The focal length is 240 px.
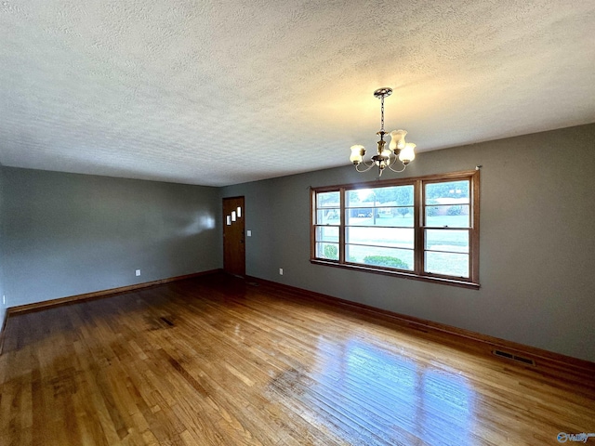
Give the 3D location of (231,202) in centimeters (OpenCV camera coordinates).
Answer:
(-177, -56, 653)

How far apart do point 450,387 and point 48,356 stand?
4.15 metres

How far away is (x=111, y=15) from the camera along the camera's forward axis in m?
1.05

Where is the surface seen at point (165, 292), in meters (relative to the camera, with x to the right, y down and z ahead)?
(-2.75, 1.44, 5.07)

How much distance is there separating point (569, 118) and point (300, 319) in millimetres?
3704

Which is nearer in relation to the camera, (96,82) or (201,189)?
(96,82)

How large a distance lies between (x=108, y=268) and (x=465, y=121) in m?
6.34

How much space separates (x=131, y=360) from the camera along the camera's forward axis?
2.60m

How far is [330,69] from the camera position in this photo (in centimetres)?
146

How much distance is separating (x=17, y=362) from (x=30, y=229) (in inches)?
103

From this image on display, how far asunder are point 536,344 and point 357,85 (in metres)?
3.27

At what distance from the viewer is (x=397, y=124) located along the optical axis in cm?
238

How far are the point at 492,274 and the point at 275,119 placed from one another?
9.88ft

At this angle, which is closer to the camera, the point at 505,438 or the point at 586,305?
the point at 505,438

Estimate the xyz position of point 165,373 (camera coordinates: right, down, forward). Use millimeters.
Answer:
(-1284, 1464, 2371)

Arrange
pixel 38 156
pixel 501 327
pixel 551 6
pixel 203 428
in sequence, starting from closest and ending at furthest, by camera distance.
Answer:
pixel 551 6, pixel 203 428, pixel 501 327, pixel 38 156

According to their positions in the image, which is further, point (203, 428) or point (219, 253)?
point (219, 253)

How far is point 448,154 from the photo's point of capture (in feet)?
10.4

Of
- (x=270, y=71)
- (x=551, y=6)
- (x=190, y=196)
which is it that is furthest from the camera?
(x=190, y=196)

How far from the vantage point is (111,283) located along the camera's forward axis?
500cm

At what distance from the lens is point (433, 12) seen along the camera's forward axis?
1.06m

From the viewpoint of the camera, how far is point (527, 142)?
2.67 metres

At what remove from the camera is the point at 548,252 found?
8.45 feet
